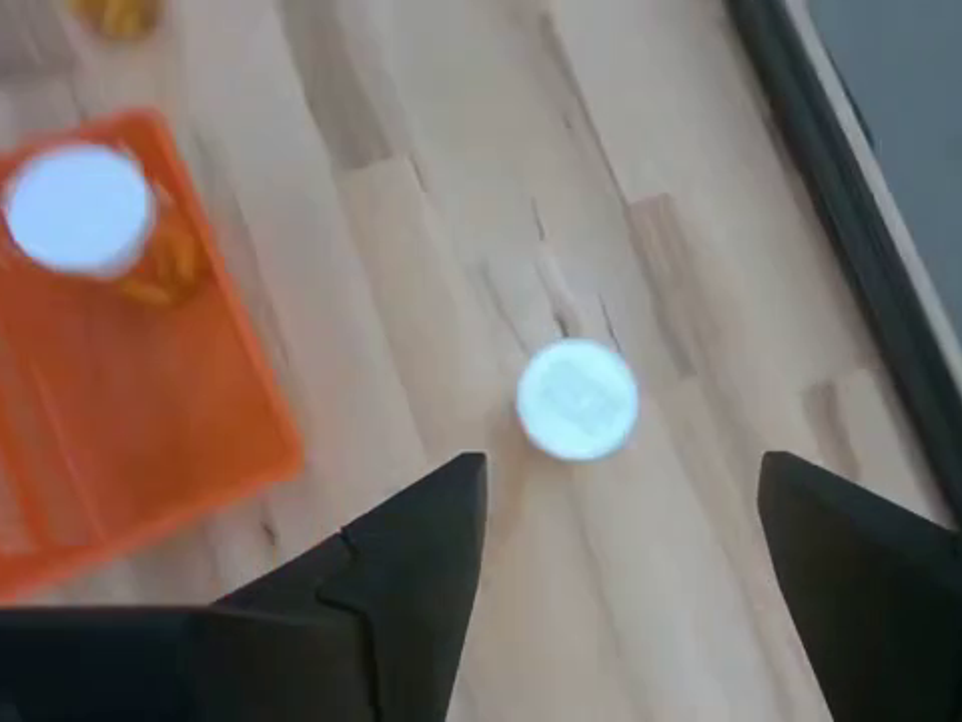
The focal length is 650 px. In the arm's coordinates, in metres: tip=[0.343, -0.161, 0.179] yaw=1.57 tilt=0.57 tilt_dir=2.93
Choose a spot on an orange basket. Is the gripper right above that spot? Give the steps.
Orange basket: pixel (105, 414)
Where the gripper would land: (528, 488)
Gap right in the image: about -0.181 m
Gap up in the image: about 0.029 m
Image right, in the arm's axes = (cos(yaw), sin(yaw)) = (cos(1.57), sin(1.57)) = (0.001, 1.000)
Image up, in the arm's axes = (-sin(yaw), cos(yaw)) = (-1.000, 0.001)
Move = gap right * image right + gap up * image up = -0.181 * (0.001, 1.000) + 0.029 * (-1.000, 0.001) = (-0.029, -0.181) m
New position = tip + move = (0.343, -0.161) + (-0.029, -0.181) = (0.314, -0.342) m
Distance to move = sqrt((-0.029)^2 + (-0.181)^2) = 0.183 m
Lined up (within 0.02 m)? 0.183 >= 0.02, so no
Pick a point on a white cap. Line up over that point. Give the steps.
White cap: pixel (576, 388)
Where the gripper would land: (528, 488)
Gap right in the image: about 0.012 m
Gap up in the image: about 0.035 m
Image right, in the arm's axes = (cos(yaw), sin(yaw)) = (cos(1.57), sin(1.57)) = (0.001, 1.000)
Image up, in the arm's axes = (-sin(yaw), cos(yaw)) = (-1.000, 0.001)
Move = gap right * image right + gap up * image up = 0.012 * (0.001, 1.000) + 0.035 * (-1.000, 0.001) = (-0.035, 0.012) m
New position = tip + move = (0.343, -0.161) + (-0.035, 0.012) = (0.308, -0.149) m
Distance to move = sqrt((-0.035)^2 + 0.012^2) = 0.037 m
Lined up before moving (within 0.02 m)? 0.037 >= 0.02, so no
